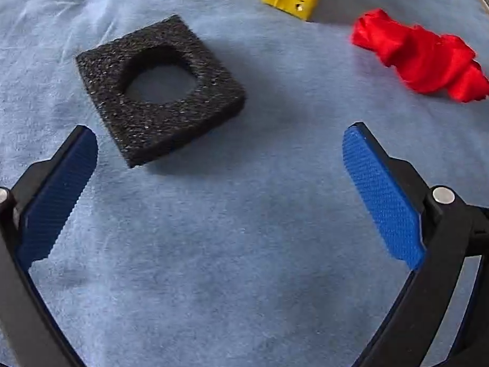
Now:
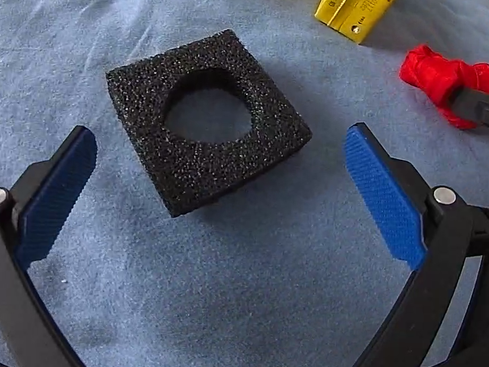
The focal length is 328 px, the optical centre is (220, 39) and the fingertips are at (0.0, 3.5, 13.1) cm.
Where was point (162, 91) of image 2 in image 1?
[118, 66]
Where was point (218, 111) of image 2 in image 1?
[169, 81]
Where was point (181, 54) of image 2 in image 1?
[135, 37]
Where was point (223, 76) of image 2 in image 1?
[171, 53]
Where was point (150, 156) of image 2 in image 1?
[108, 116]
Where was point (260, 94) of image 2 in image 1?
[200, 63]
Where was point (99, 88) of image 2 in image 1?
[73, 72]
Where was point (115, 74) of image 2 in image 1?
[82, 57]
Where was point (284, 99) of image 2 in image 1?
[221, 66]
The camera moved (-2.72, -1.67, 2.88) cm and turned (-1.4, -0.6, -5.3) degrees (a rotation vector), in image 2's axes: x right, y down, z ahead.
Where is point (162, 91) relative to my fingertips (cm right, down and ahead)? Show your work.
In image 1: (118, 66)
Lens distortion: small
Corrected for the turn = (118, 66) rotated by (1.4, 0.6, 5.3) degrees = (120, 49)
Shift in x = 120 - 162 = -42 px
Pixels from centre = 120 - 220 = -100 px
Depth = (focal length · move right - pixels from centre · move ahead) / shift = (328 · (-2.72) - (-100) · 2.88) / (-42) = (-892.16 - (-288)) / (-42) = -604.16 / (-42) = 14.4 cm
Right of the camera = (x - centre x) · depth / focal length = (162 - 220) · 14.4 / 328 = -2.5 cm
Down from the camera = (y - centre y) · depth / focal length = (91 - 39) · 14.4 / 328 = 2.3 cm
From the fingertips = (right, down, depth) - fingertips = (-2.5, 2.3, 14.4) - (0.0, 3.5, 13.1) = (-2.5, -1.2, 1.3) cm
Is that point where the fingertips would close? no
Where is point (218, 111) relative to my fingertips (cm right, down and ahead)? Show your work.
In image 1: (169, 81)
Lens distortion: small
Corrected for the turn = (169, 81) rotated by (1.4, 0.6, 5.3) degrees = (169, 68)
Shift in x = 169 - 218 = -49 px
Pixels from centre = 169 - 220 = -51 px
Depth = (focal length · move right - pixels from centre · move ahead) / shift = (328 · (-2.72) - (-51) · 2.88) / (-49) = (-892.16 - (-146.88)) / (-49) = -745.28 / (-49) = 15.2 cm
Right of the camera = (x - centre x) · depth / focal length = (218 - 220) · 15.2 / 328 = -0.1 cm
Down from the camera = (y - centre y) · depth / focal length = (111 - 39) · 15.2 / 328 = 3.3 cm
From the fingertips = (right, down, depth) - fingertips = (-0.1, 3.3, 15.2) - (0.0, 3.5, 13.1) = (-0.1, -0.2, 2.1) cm
Is that point where the fingertips would close? no
